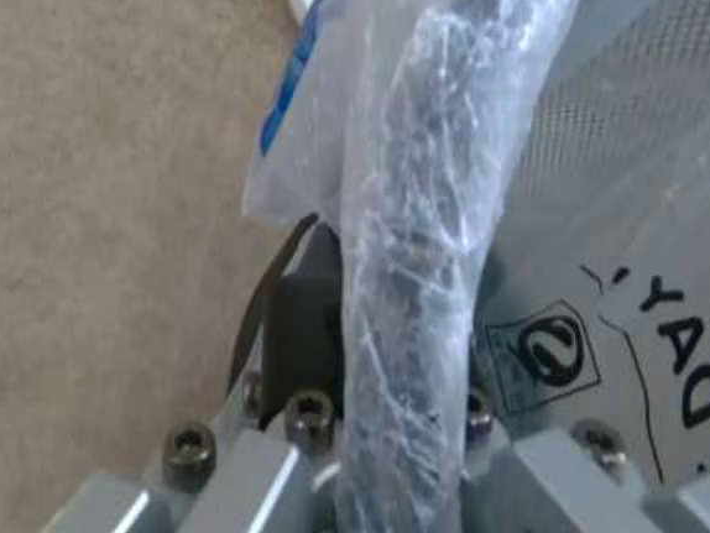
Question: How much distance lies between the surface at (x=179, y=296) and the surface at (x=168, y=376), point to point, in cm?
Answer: I get 4.2 cm.

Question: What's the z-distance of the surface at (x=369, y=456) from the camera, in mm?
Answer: Roughly 104 mm.

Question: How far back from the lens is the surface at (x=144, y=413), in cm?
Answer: About 38.7 cm from the camera.

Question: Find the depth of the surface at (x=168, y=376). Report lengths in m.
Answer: Around 0.396 m.

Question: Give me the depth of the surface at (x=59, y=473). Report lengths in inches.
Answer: Close to 14.3 in.

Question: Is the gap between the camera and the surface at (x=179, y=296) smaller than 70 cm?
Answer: Yep

